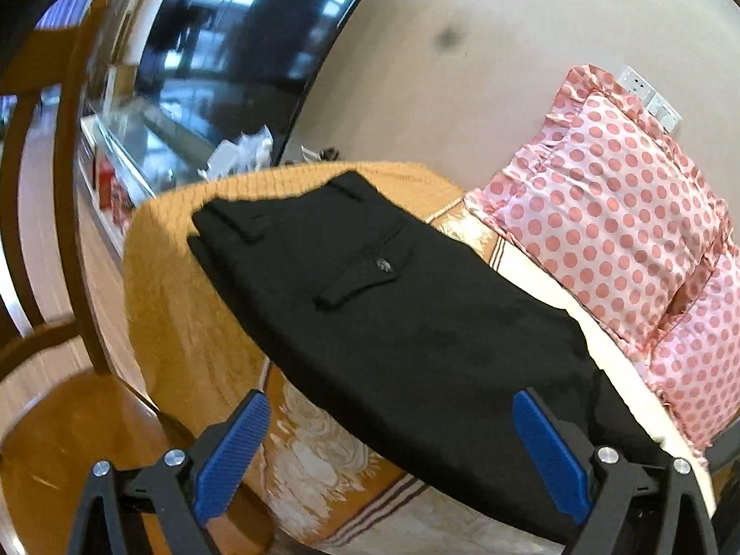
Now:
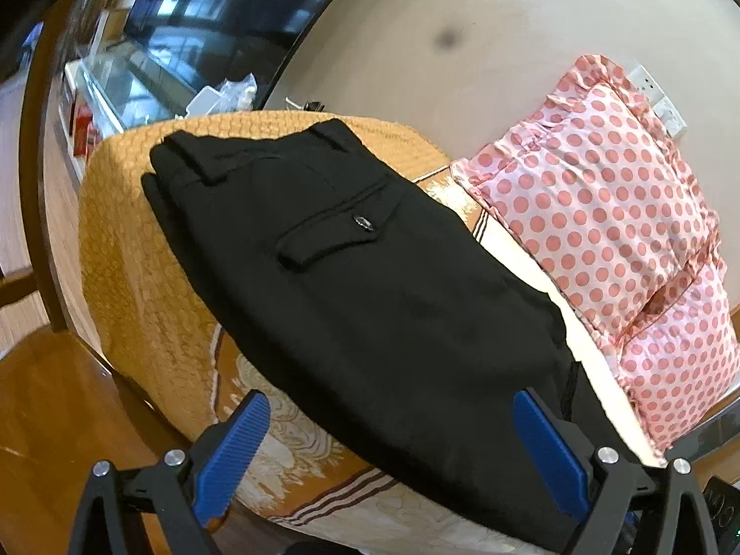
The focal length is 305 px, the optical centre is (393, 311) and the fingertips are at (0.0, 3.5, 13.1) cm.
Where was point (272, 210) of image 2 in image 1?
[305, 261]
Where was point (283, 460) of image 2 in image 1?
[326, 478]
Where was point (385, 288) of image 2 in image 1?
[407, 321]
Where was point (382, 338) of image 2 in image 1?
[406, 363]
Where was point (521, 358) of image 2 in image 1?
[538, 374]
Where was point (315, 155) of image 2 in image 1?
[335, 208]
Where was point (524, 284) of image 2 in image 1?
[542, 303]
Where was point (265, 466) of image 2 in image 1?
[309, 487]
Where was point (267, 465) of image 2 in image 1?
[311, 487]
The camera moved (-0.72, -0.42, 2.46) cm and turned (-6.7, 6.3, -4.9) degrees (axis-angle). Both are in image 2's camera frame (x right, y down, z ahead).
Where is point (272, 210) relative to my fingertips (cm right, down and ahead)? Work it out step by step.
Match in image 1: (305, 261)
Lens distortion: too large to triangulate
Estimated depth ~ 12.9 cm
Right of the camera ~ -5.6 cm
Down from the camera ~ -4.7 cm
Offset = (right, down, depth) - fingertips = (-5.6, -4.7, 12.9) - (0.0, 3.5, 13.1) = (-5.6, -8.2, -0.2) cm
Between the fingers? no
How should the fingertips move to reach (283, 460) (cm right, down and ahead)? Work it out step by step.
Match in image 1: (326, 478)
Lens distortion: too large to triangulate
Estimated depth ~ 15.9 cm
Right of the camera ~ -6.6 cm
Down from the camera ~ 8.9 cm
Offset = (right, down, depth) - fingertips = (-6.6, 8.9, 15.9) - (0.0, 3.5, 13.1) = (-6.6, 5.4, 2.8) cm
Between the fingers? no
